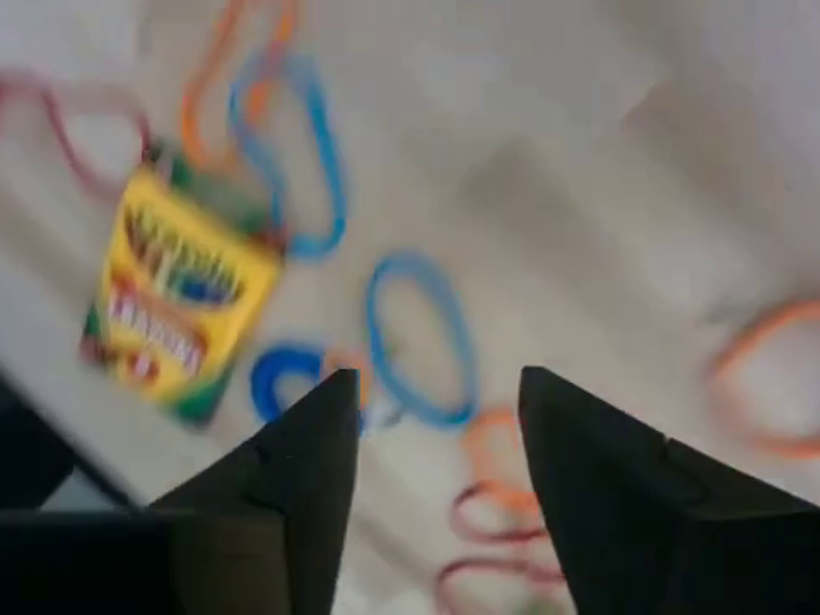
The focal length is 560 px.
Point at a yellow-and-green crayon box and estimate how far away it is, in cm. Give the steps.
Position in the image: (190, 274)
Edge pixels: (105, 263), (245, 332)
Apparent span = √((245 - 105)² + (332 - 263)²) = 156 px
Real span ≈ 7.0 cm
Distance = focal length × real span / apparent span = 560 × 7.0 / 156 = 25.1 cm
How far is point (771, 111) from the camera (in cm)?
16.7
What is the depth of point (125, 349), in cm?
25.5
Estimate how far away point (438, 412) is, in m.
0.237
